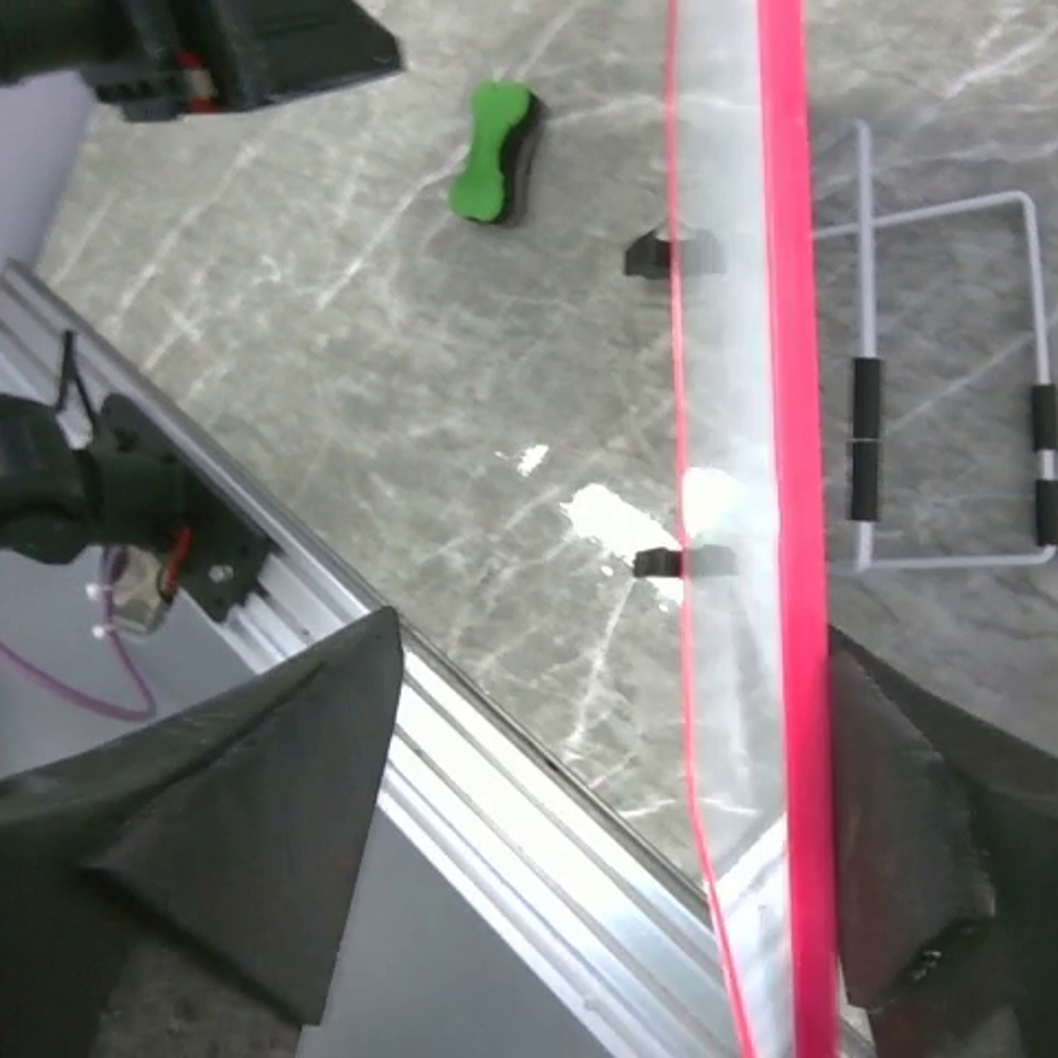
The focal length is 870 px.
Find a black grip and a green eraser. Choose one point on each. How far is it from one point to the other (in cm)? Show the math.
Black grip: pixel (1043, 395), depth ≈ 34.6 cm
Green eraser: pixel (490, 188), depth ≈ 45.7 cm
Difference across the image ≈ 27.1 cm
Depth difference = 45.7 - 34.6 = 11.1 cm
Straight-line distance = √(difference across the image² + depth difference²) = √(27.1² + 11.1²) = 29.3 cm
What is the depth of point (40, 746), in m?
0.653
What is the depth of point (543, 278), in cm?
46.4
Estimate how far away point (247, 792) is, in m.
0.091
